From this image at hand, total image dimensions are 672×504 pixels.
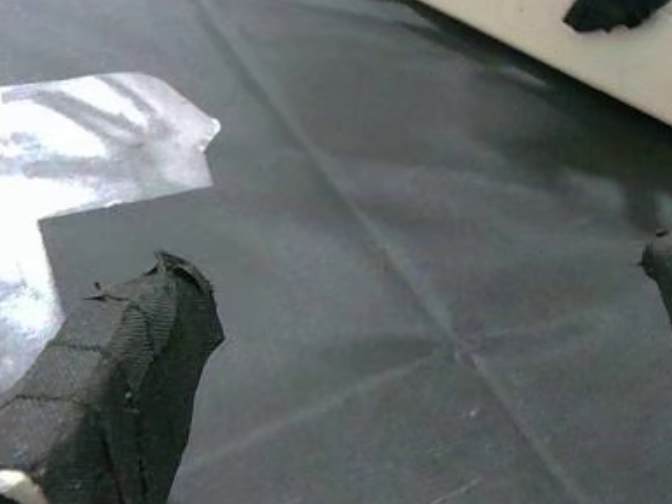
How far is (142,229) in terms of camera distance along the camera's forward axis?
0.23 meters

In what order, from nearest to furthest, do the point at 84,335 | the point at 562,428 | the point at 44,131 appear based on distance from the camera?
the point at 84,335 < the point at 562,428 < the point at 44,131

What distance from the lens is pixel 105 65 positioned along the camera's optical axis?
0.897 feet

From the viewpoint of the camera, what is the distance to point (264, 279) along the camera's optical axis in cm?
22.1

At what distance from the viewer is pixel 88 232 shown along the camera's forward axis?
225mm

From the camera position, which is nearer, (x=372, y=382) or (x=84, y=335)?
(x=84, y=335)

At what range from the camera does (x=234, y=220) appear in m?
0.23

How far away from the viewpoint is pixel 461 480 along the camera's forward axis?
0.611ft

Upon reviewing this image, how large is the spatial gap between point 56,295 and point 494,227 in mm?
138

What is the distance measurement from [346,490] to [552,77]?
0.19 m

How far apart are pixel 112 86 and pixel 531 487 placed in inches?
7.90

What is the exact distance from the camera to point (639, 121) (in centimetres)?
26.8

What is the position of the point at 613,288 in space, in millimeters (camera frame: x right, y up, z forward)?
(89, -12, 221)

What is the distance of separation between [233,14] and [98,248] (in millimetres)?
129

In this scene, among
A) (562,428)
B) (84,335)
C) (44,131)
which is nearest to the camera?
(84,335)

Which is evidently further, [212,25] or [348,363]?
[212,25]

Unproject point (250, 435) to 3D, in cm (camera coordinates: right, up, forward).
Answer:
(-2.2, -4.8, 19.0)

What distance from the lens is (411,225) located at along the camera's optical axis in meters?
0.23

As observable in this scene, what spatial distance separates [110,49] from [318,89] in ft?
0.28

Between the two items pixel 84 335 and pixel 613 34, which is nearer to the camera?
pixel 84 335

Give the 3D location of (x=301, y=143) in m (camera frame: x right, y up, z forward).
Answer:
(-0.012, 0.040, 0.256)

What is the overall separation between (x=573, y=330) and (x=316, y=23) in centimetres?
16.9

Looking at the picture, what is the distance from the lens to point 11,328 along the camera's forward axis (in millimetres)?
201
